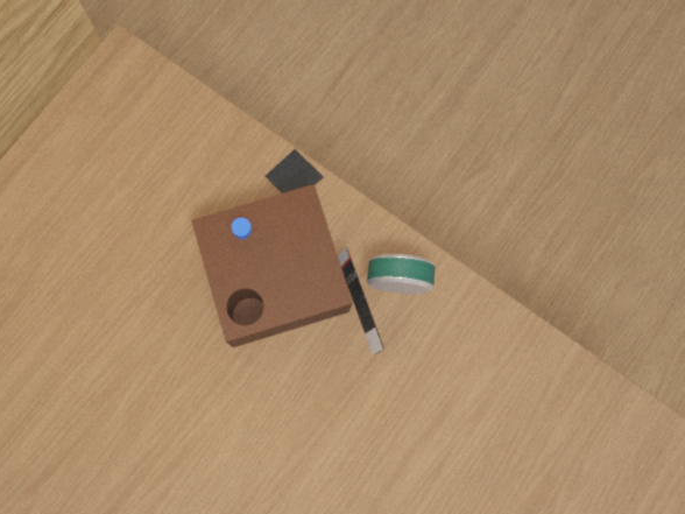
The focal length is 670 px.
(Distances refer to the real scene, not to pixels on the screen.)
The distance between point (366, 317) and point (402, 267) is 88 millimeters.
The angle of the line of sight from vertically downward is 13 degrees.
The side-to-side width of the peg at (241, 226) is 23 millimeters.
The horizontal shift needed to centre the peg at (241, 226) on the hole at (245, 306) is 96 millimeters.
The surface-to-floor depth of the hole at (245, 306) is 74 millimeters.
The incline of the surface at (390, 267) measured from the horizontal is 25 degrees.
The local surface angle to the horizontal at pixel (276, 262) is 0 degrees.
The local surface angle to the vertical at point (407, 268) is 87 degrees.
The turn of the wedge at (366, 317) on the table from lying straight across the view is 70 degrees.
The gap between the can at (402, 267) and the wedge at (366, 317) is 10 millimeters.
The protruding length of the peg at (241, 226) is 16 millimeters.
